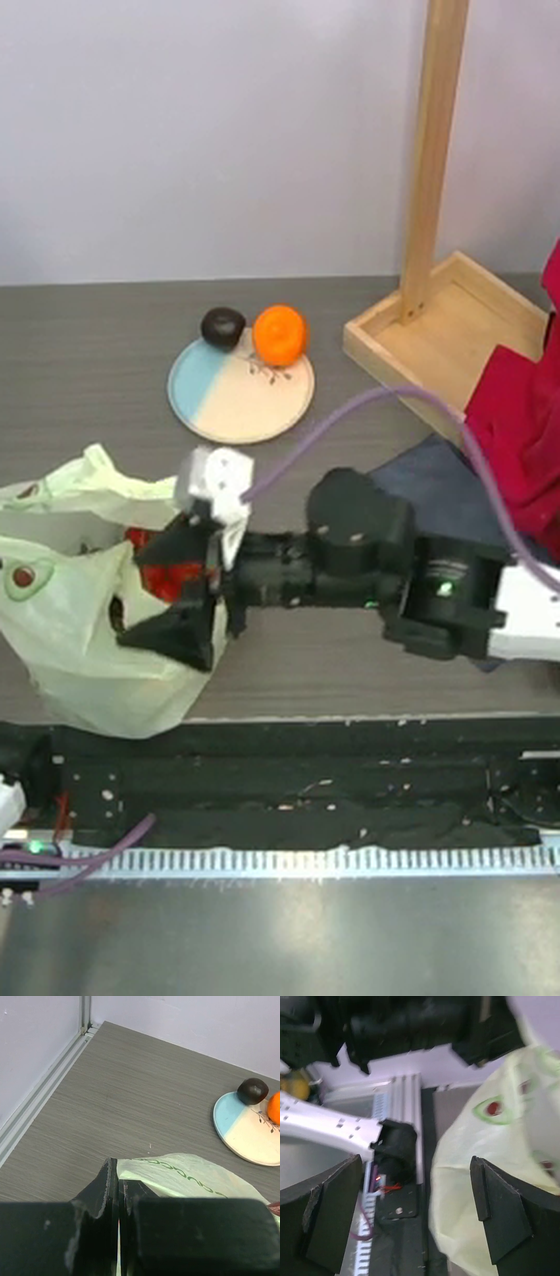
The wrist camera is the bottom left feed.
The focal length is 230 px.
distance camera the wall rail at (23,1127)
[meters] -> 0.465
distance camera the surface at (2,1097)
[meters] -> 0.443
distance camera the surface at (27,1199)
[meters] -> 0.366
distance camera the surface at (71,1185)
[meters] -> 0.396
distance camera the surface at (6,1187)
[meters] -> 0.368
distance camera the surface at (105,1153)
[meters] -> 0.445
